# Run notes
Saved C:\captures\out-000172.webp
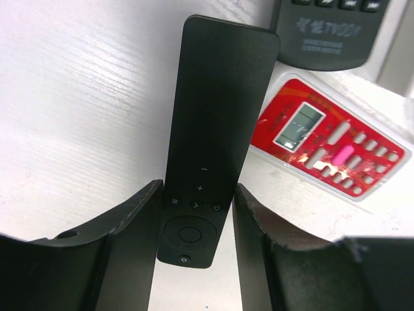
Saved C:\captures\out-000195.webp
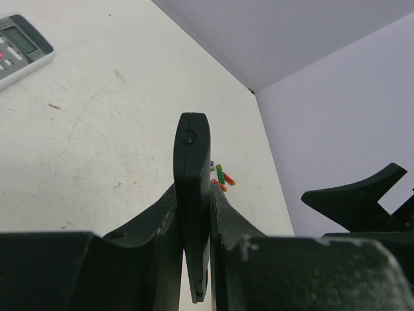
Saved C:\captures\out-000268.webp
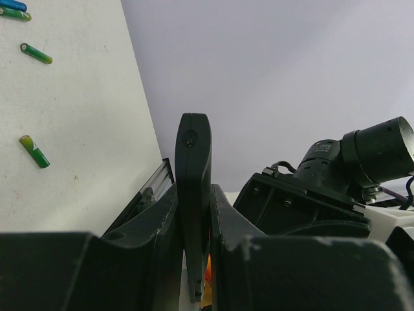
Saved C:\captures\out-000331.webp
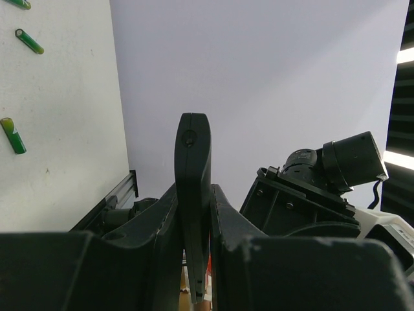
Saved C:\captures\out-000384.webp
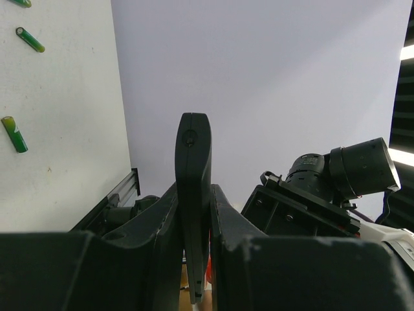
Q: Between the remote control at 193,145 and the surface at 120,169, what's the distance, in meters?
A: 0.637 m
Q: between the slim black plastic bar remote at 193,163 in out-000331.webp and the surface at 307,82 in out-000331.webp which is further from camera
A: the surface at 307,82 in out-000331.webp
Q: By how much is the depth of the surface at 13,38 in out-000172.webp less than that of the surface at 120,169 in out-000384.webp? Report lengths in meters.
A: 0.563 m
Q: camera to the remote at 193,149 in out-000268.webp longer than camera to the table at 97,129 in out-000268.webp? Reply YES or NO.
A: NO
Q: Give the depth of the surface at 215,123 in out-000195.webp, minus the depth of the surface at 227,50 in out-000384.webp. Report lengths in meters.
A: -0.172 m
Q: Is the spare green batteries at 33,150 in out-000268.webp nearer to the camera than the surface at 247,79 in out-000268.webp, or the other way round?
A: the spare green batteries at 33,150 in out-000268.webp
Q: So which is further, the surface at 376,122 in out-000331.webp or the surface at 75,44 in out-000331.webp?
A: the surface at 376,122 in out-000331.webp
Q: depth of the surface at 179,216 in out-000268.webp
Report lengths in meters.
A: 0.103 m
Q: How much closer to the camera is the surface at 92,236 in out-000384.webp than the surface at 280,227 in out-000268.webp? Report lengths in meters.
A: 0.166 m
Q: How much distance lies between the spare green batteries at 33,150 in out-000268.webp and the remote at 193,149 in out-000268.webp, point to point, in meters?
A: 0.284 m
